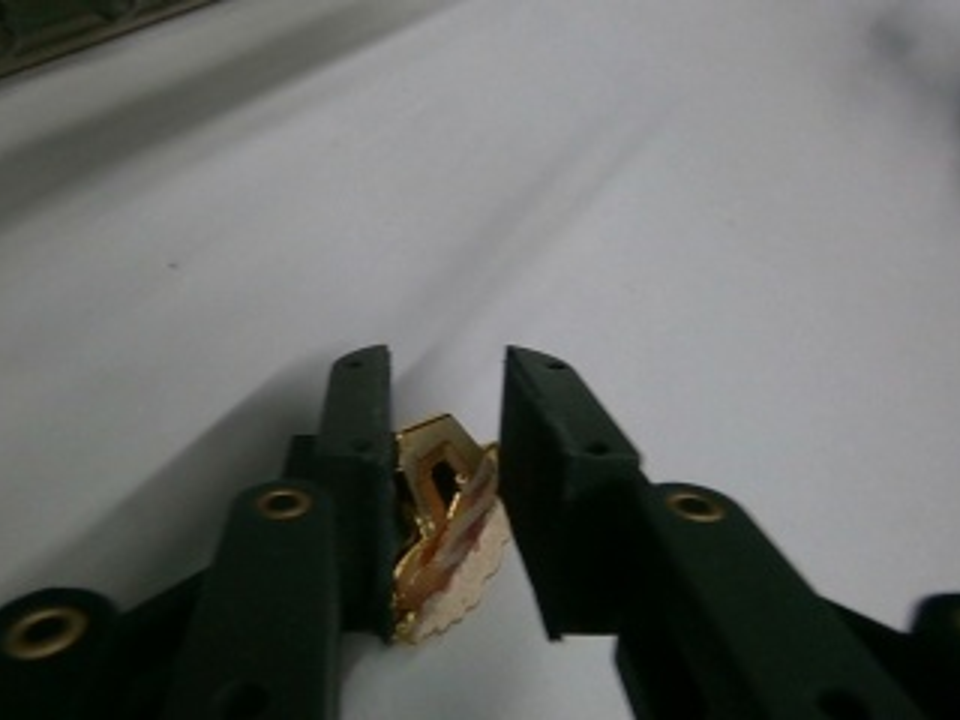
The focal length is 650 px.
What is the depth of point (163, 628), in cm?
6.2
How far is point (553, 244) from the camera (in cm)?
16.5
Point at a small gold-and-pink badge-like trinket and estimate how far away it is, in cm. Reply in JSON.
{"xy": [448, 502], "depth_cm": 9.0}
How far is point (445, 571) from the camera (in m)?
0.088
